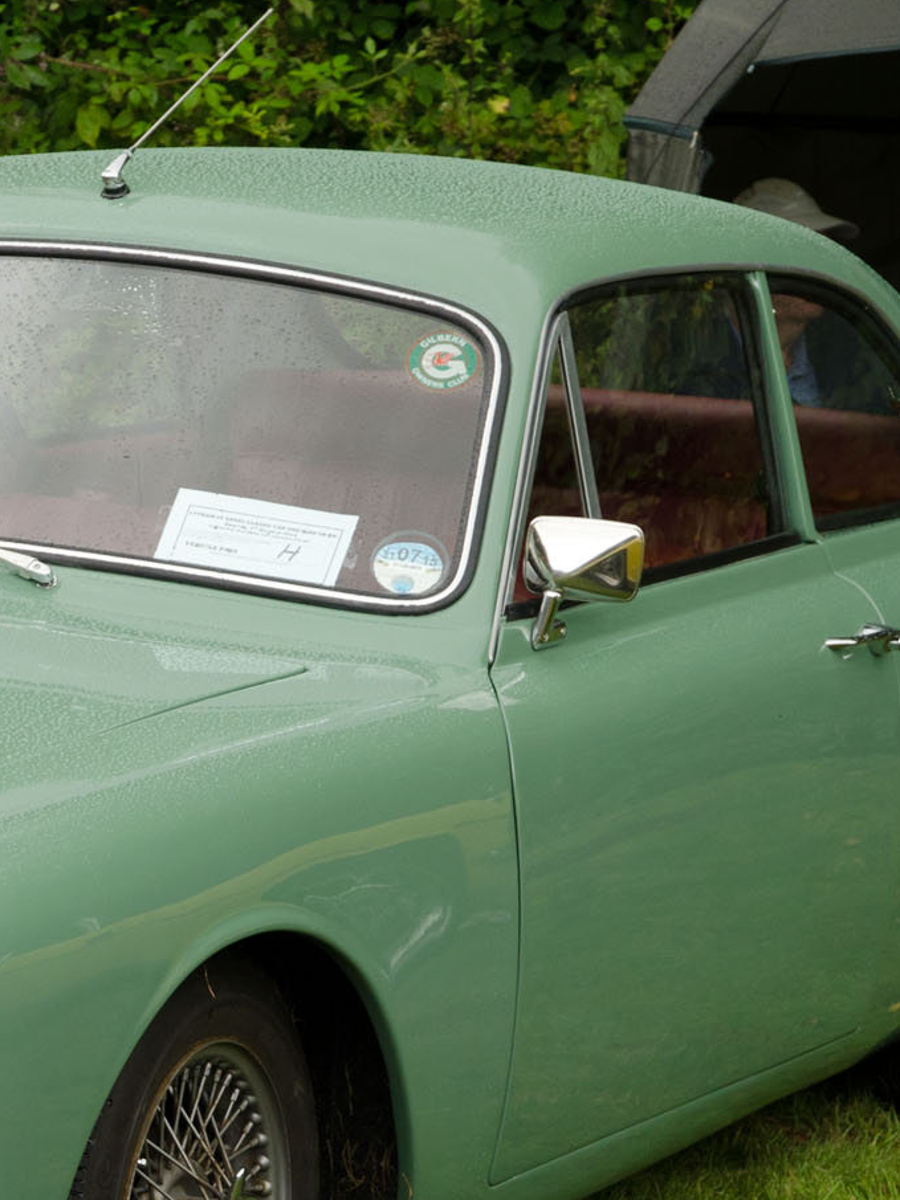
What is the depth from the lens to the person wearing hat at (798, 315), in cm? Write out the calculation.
Edge pixels: (782, 177), (851, 409)
Real span across the line of sight ≈ 41.2 cm
Apparent span = √((851 - 782)² + (409 - 177)²) = 242 px
Focal length ≈ 3030 px
Distance = focal length × real span / apparent span = 3030 × 41.2 / 242 = 515.9 cm
